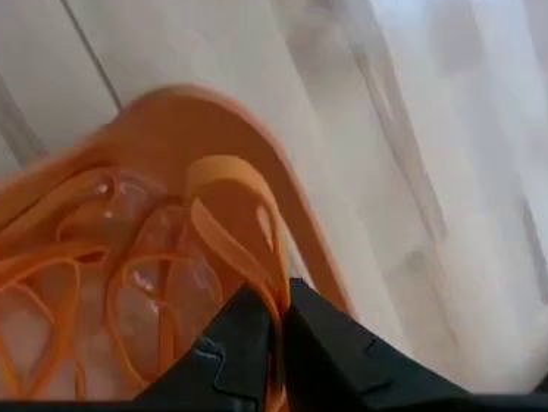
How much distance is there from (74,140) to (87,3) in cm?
5.5

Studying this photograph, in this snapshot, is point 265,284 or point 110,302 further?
point 110,302

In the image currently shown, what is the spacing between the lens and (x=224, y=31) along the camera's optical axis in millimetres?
217

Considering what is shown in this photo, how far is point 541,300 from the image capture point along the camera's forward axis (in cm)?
34.4

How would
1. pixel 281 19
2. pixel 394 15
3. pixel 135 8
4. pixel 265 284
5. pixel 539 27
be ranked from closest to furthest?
pixel 265 284
pixel 135 8
pixel 281 19
pixel 394 15
pixel 539 27

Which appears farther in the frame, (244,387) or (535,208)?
(535,208)

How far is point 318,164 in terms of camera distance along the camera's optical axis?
0.246m

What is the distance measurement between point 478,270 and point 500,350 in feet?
0.202

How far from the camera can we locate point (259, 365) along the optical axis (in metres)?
0.067

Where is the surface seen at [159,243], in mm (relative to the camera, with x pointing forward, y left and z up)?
(192, 47, -15)

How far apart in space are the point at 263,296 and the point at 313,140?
0.161m

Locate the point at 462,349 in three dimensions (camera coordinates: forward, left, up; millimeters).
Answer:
(306, -117, -90)

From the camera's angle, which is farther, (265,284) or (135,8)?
(135,8)

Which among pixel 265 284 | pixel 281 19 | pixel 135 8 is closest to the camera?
pixel 265 284

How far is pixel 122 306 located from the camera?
0.625ft

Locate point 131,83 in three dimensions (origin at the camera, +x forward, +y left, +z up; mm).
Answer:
(197, 60, 51)

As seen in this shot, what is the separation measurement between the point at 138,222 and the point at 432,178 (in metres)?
0.177

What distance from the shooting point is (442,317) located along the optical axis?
0.296 meters

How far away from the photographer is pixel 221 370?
0.209 ft

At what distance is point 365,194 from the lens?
10.32 inches

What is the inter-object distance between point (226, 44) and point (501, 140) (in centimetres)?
19.5

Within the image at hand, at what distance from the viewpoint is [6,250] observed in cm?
16.9

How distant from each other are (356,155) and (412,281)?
8.3 cm
